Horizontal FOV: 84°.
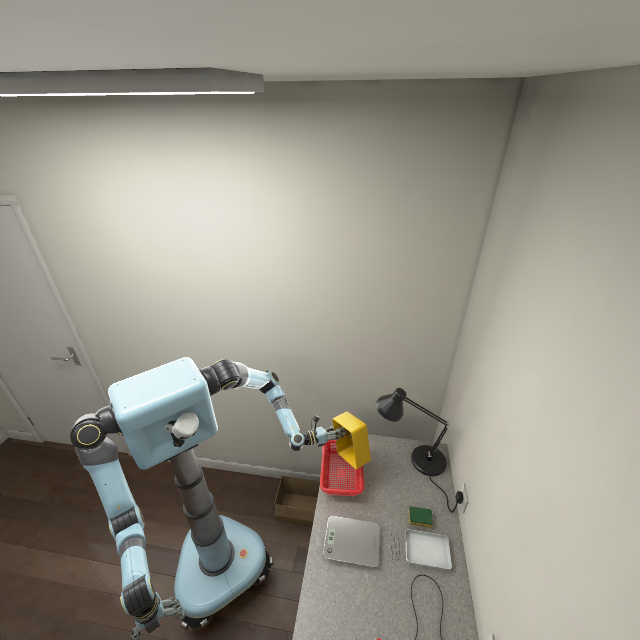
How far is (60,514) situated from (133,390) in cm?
201.2

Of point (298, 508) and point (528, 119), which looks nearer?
point (528, 119)

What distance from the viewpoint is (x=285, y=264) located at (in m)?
1.72

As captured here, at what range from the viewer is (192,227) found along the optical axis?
5.579 feet

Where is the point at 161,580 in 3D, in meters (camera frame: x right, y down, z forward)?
(-0.955, 1.569, 2.129)

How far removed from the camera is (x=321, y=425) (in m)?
2.31

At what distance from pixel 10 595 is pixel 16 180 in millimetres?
2345

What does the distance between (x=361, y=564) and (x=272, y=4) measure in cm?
163.0

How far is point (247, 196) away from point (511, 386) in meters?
1.28

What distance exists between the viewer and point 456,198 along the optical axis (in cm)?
143.7

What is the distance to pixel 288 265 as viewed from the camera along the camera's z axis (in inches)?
67.90

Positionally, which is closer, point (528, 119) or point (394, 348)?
point (528, 119)

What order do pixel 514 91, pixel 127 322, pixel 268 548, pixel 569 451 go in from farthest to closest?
pixel 268 548, pixel 127 322, pixel 514 91, pixel 569 451

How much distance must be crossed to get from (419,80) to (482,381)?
3.705 feet

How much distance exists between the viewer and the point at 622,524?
59.6 centimetres

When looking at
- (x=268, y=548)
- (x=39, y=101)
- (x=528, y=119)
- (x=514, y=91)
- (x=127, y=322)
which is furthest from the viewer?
(x=268, y=548)

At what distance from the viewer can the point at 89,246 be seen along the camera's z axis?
73.12 inches

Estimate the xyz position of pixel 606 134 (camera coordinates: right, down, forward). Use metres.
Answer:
(0.589, -0.382, 0.727)

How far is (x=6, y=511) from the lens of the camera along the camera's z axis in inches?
98.09

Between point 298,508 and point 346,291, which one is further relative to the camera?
point 298,508

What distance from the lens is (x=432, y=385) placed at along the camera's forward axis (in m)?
1.98

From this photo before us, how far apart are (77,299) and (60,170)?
74.2 cm

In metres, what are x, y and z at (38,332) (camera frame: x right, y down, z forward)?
(-1.817, 0.081, 2.281)
